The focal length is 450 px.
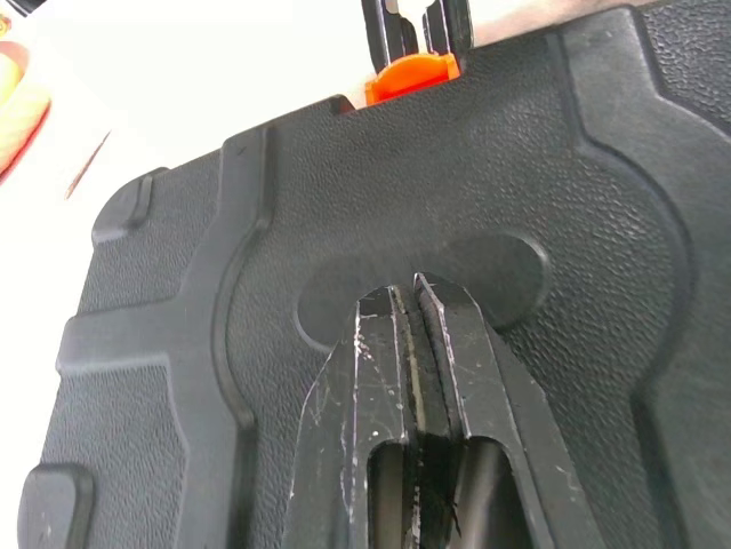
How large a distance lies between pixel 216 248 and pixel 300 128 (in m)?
0.048

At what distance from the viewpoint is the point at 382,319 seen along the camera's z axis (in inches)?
2.82

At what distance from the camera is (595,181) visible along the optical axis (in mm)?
109

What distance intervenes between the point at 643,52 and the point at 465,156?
51 millimetres

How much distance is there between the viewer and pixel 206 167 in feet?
0.525

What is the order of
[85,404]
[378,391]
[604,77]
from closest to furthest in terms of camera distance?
[378,391] < [604,77] < [85,404]

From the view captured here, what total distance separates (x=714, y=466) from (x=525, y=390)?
4.8cm

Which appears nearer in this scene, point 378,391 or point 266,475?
point 378,391

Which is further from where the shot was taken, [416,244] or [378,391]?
[416,244]

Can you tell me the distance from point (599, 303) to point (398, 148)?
2.72 inches

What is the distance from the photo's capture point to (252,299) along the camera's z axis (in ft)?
0.431

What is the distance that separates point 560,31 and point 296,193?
0.089 meters

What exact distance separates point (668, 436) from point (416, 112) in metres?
0.102

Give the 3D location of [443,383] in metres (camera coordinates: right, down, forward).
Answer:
(0.011, 0.015, 0.064)

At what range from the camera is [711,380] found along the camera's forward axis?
0.084m

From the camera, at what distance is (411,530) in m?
0.062

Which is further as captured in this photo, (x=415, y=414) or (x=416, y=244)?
(x=416, y=244)

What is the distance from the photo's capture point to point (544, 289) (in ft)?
0.342

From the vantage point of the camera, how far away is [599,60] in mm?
117

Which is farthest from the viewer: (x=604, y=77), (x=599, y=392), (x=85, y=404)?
(x=85, y=404)

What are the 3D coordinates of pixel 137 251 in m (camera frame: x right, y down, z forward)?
(-0.082, -0.009, 0.161)

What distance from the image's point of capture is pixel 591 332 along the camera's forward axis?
97 millimetres

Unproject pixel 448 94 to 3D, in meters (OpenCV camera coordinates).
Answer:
(0.024, -0.053, 0.132)
